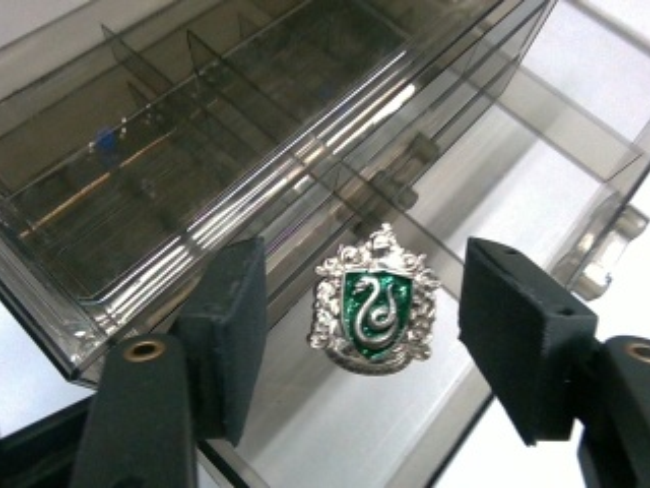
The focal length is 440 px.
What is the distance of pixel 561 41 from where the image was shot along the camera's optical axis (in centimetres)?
28.4

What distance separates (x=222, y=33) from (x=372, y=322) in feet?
0.634

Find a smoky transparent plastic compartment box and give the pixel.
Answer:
(202, 153)

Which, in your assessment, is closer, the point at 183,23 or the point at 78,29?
the point at 78,29

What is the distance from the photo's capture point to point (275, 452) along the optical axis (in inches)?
7.03

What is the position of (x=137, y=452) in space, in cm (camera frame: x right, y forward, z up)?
(-2.1, 4.8, -2.3)

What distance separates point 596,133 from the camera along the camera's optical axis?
0.256 meters

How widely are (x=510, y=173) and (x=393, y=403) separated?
0.139m

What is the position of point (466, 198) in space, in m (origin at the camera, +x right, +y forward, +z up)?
(0.074, 0.231, 0.024)

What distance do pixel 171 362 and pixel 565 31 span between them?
0.329m

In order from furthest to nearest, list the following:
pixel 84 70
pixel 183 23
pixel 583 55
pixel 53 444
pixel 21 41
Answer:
pixel 583 55, pixel 183 23, pixel 84 70, pixel 21 41, pixel 53 444

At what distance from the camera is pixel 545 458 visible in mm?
184

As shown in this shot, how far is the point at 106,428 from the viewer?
52mm

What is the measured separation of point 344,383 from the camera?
0.626 ft

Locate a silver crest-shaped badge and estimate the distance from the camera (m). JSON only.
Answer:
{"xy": [374, 301], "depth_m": 0.100}

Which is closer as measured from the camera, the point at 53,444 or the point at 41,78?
the point at 53,444

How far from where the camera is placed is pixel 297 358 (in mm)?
193

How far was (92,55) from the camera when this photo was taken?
187 millimetres

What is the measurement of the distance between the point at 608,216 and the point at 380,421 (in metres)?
0.118
